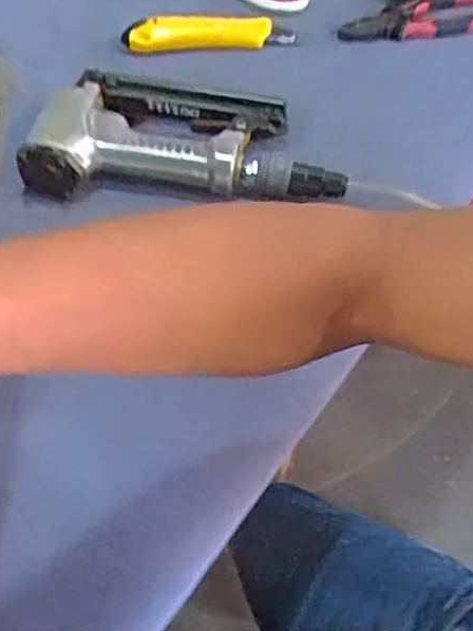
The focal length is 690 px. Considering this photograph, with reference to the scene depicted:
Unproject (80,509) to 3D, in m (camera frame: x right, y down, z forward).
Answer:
(-0.097, 0.121, 0.413)

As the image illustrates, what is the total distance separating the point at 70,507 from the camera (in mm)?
411

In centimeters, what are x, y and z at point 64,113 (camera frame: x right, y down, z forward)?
(-13.5, -15.6, 55.3)

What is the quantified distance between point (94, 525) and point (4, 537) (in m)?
0.055

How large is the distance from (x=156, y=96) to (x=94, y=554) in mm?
386

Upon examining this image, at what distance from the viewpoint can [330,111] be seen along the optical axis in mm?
626

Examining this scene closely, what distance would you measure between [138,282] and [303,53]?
448 millimetres

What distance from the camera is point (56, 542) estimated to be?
402mm

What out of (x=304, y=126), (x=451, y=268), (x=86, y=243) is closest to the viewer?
(x=86, y=243)

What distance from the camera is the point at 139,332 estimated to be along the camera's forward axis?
278 millimetres

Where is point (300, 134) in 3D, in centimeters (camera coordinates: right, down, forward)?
(5.2, -15.0, 61.2)

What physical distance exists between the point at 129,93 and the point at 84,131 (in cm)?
6.8

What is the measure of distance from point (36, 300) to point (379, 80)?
0.475 meters

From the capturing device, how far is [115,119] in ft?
1.908

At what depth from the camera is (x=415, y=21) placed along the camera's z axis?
0.677 meters

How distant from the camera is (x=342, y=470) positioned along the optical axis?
98.9 centimetres

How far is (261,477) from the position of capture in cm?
45.8

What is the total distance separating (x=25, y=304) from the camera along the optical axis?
24.9 cm

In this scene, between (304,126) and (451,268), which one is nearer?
(451,268)

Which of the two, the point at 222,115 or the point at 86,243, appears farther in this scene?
the point at 222,115

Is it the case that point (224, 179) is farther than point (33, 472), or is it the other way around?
point (224, 179)

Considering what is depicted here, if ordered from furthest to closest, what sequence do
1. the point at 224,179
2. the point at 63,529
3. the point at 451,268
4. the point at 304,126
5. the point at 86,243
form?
the point at 304,126
the point at 224,179
the point at 63,529
the point at 451,268
the point at 86,243

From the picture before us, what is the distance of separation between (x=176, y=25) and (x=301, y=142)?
0.166 metres
